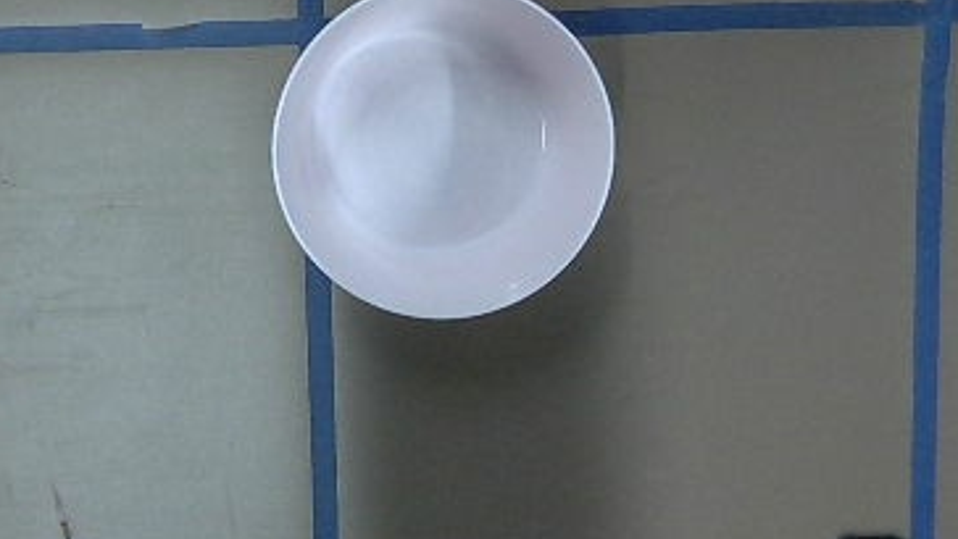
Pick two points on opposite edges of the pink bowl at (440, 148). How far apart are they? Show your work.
True size ~ 12.2 cm
Opposite edges: (272, 149), (614, 149)
Size in pixels = 614 - 272 = 342 px
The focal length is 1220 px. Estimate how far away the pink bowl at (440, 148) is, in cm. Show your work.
Depth = focal length * true size / size in pixels = 1220 * 12.2 / 342 = 43.5 cm
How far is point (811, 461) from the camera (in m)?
0.487
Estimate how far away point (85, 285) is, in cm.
47.2
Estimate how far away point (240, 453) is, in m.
0.481
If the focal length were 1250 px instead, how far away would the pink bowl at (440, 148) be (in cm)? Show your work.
Depth = focal length * true size / size in pixels = 1250 * 12.2 / 342 = 44.6 cm
